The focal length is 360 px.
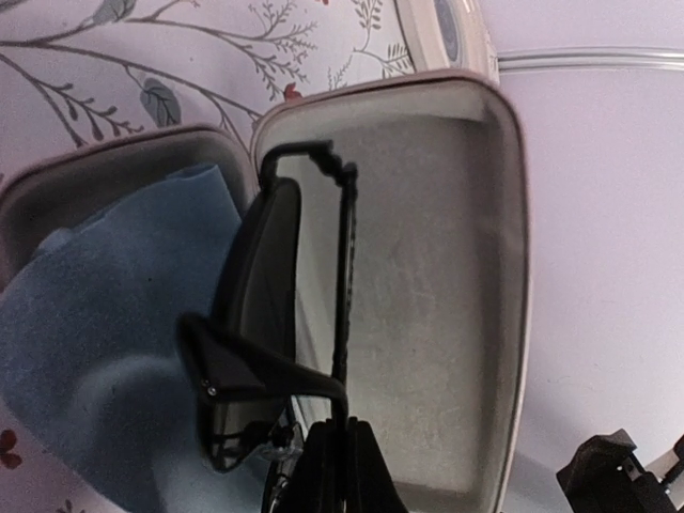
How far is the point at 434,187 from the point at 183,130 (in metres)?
0.067

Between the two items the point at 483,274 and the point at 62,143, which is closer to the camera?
the point at 62,143

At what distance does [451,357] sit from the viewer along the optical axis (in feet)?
0.325

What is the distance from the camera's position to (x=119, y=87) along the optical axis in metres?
0.072

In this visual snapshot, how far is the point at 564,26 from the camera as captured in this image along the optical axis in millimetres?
425

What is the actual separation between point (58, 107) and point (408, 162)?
82 millimetres

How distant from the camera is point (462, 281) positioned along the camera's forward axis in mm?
89

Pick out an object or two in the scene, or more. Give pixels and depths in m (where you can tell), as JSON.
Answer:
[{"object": "blue cloth", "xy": [97, 332], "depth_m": 0.065}, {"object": "open pink case", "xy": [428, 300], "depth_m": 0.096}, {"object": "sunglasses", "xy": [262, 290]}]

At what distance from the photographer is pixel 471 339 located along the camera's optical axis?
93 millimetres

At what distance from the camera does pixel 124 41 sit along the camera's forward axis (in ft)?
0.231

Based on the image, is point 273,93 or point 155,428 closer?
point 155,428

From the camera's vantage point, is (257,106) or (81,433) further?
(257,106)

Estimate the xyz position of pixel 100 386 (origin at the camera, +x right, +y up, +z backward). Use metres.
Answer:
(-0.053, -0.030, -0.066)

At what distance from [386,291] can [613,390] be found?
24.18 inches

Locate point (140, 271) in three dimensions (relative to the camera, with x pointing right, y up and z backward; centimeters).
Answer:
(-4.5, -0.5, -7.5)

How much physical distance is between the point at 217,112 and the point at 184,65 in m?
0.018

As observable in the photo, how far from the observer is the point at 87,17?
61 millimetres

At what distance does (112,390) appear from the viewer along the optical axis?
6.9cm
